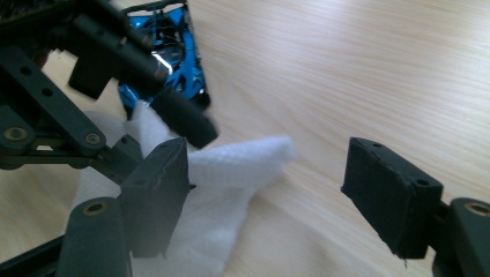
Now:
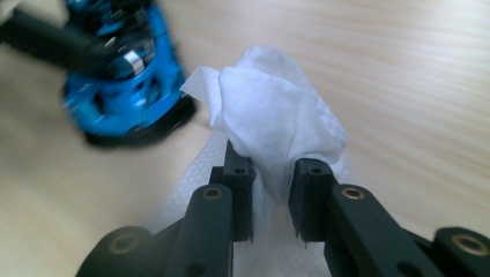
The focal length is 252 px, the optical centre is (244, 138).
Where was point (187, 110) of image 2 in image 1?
[205, 104]
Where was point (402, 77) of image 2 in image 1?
[374, 96]
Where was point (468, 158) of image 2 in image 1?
[413, 156]
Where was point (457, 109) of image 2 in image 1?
[412, 122]
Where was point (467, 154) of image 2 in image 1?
[413, 153]
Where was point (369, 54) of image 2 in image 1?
[351, 78]
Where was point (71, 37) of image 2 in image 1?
moved
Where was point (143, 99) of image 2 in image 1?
hidden
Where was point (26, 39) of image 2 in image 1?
moved
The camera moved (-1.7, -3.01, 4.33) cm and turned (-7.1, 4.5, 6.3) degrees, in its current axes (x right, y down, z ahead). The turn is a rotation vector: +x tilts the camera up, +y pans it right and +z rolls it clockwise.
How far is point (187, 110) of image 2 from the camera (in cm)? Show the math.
Same point in image 1: (205, 104)
Lens distortion: small
Without the rotation = (205, 104) rotated by (7.1, -4.5, -6.3) degrees = (178, 77)
Shift in y = 77 - 110 = -33 px
Pixels from centre = 77 - 138 = -61 px
Depth = (focal length * move down - pixels from centre * move ahead) / shift = (252 * (-3.01) - (-61) * 4.33) / (-33) = (-758.52 - (-264.13)) / (-33) = -494.39 / (-33) = 15.0 cm
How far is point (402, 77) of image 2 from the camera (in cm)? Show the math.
Same point in image 1: (374, 96)
Lens distortion: small
Without the rotation = (374, 96) rotated by (7.1, -4.5, -6.3) degrees = (347, 52)
Shift in x = 347 - 402 = -55 px
Pixels from centre = 347 - 244 = 103 px
Depth = (focal length * move right - pixels from centre * move ahead) / shift = (252 * (-1.7) - 103 * 4.33) / (-55) = (-428.4 - 445.99) / (-55) = -874.39 / (-55) = 15.9 cm
